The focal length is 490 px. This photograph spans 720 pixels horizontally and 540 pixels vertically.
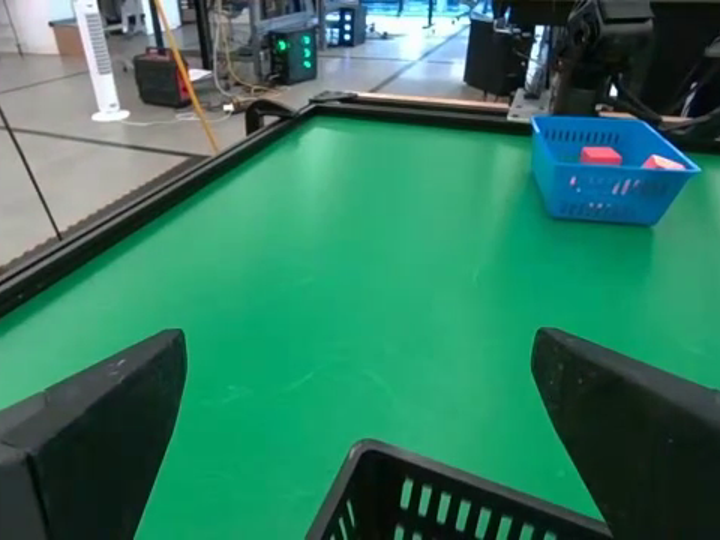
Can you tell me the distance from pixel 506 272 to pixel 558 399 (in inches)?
11.95

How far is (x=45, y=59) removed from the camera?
512.5 cm

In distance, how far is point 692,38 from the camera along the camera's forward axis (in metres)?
0.867

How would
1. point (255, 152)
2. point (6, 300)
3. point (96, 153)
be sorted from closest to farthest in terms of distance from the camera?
point (6, 300), point (255, 152), point (96, 153)

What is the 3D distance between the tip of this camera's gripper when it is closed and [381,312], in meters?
0.238

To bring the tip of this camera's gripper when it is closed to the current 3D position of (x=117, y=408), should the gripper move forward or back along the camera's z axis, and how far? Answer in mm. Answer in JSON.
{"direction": "back", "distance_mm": 37}

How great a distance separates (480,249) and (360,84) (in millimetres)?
3725

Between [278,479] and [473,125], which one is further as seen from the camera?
[473,125]

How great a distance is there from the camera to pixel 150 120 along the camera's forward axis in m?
3.732

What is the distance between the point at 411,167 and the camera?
0.586m

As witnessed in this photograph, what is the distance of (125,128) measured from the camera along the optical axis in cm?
353.7

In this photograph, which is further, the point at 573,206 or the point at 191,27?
the point at 191,27

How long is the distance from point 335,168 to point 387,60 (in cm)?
444.5

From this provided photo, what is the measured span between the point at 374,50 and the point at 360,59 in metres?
0.394

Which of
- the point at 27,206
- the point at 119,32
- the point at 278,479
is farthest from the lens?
the point at 119,32

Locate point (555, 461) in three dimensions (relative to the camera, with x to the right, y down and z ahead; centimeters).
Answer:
(9.6, 9.5, 24.8)

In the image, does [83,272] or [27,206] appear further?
[27,206]

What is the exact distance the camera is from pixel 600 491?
0.295ft

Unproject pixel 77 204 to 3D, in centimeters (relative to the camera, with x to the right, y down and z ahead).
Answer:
(-148.0, -34.3, 241.3)

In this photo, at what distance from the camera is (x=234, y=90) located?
14.548ft

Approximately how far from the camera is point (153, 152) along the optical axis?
3.091m

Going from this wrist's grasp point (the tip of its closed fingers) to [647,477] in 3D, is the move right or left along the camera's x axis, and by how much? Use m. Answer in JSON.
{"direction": "right", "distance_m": 0.045}

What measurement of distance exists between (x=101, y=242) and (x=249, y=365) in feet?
0.680

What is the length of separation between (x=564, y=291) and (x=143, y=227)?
0.370m

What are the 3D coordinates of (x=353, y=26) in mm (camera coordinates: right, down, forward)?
(-79, -2529, 5047)

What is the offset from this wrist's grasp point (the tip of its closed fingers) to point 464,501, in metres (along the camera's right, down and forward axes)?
(0.037, 0.065, 0.070)

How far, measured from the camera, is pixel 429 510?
0.604 feet
